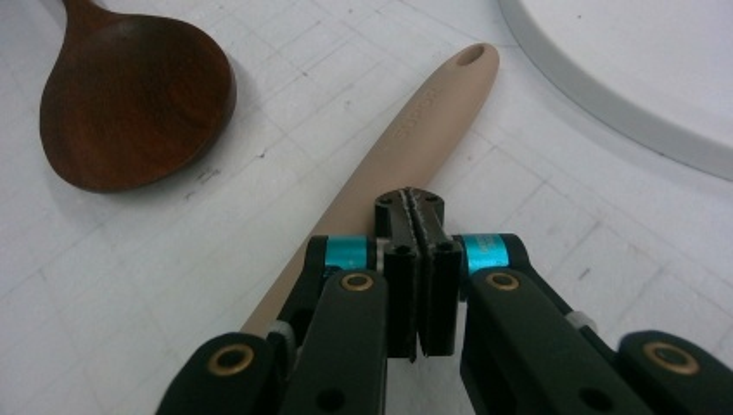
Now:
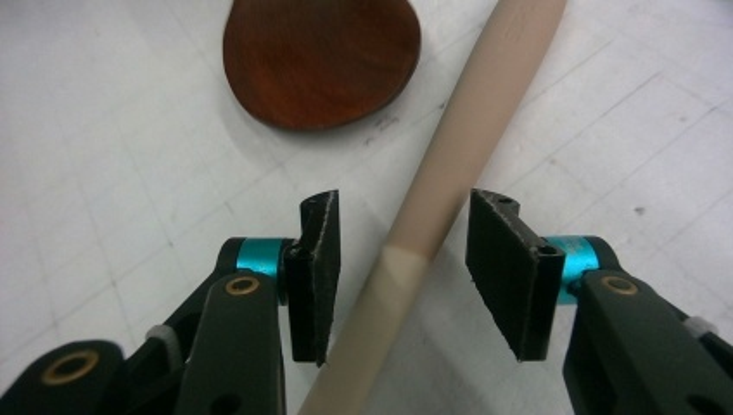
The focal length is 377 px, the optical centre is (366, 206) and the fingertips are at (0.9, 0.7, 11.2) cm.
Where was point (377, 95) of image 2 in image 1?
[185, 152]
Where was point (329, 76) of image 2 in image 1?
[151, 132]
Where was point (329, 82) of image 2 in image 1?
[150, 138]
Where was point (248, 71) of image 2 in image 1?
[67, 131]
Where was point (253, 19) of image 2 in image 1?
[79, 74]
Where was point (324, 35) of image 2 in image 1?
[151, 89]
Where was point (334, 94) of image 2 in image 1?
[154, 150]
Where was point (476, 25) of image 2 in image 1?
[301, 73]
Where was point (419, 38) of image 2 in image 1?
[228, 93]
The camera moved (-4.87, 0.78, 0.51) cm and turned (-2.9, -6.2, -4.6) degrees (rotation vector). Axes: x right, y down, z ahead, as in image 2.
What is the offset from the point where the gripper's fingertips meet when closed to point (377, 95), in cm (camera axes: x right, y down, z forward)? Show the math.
Match in image 1: (185, 152)
Lens distortion: small
With the camera's turn undone = (185, 152) rotated by (2.9, 6.2, 4.6) degrees = (237, 123)
Shift in x = 237 - 377 = -140 px
Pixels from centre = 237 - 366 = -129 px
Depth = (focal length * move right - pixels from centre * move ahead) / shift = (377 * (-4.87) - (-129) * 0.51) / (-140) = (-1835.99 - (-65.79)) / (-140) = -1770.2 / (-140) = 12.6 cm
Right of the camera = (x - centre x) * depth / focal length = (377 - 366) * 12.6 / 377 = 0.4 cm
Down from the camera = (y - centre y) * depth / focal length = (95 - 206) * 12.6 / 377 = -3.7 cm
From the fingertips = (right, down, depth) - fingertips = (0.4, -3.7, 12.6) - (0.9, 0.7, 11.2) = (-0.5, -4.4, 1.4) cm
Between the fingers? no
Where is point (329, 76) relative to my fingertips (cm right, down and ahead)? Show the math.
Match in image 1: (151, 132)
Lens distortion: small
With the camera's turn undone = (151, 132) rotated by (2.9, 6.2, 4.6) degrees = (207, 102)
Shift in x = 207 - 329 = -122 px
Pixels from centre = 207 - 366 = -159 px
Depth = (focal length * move right - pixels from centre * move ahead) / shift = (377 * (-4.87) - (-159) * 0.51) / (-122) = (-1835.99 - (-81.09)) / (-122) = -1754.9 / (-122) = 14.4 cm
Right of the camera = (x - centre x) * depth / focal length = (329 - 366) * 14.4 / 377 = -1.4 cm
Down from the camera = (y - centre y) * depth / focal length = (76 - 206) * 14.4 / 377 = -5.0 cm
From the fingertips = (right, down, depth) - fingertips = (-1.4, -5.0, 14.4) - (0.9, 0.7, 11.2) = (-2.3, -5.7, 3.2) cm
Between the fingers? no
